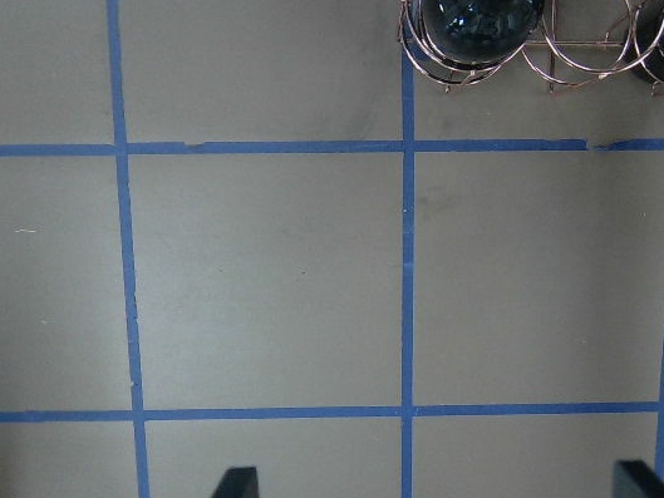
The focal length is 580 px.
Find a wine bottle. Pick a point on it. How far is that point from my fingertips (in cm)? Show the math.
Where the fingertips would meet: at (432, 477), depth ≈ 16.0 cm
Wine bottle: at (481, 6), depth ≈ 30.8 cm
Ahead = object depth - fingertip depth = 30.8 - 16.0 = 14.8 cm
Right of the fingertips ≈ 3.6 cm
Down from the fingertips ≈ -19.4 cm
Total distance = √(ahead² + right² + down²) = √(14.8² + 3.6² + (-19.4)²) = 24.7 cm
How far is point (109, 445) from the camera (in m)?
0.535
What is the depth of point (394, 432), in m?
0.539
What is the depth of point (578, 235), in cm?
51.3
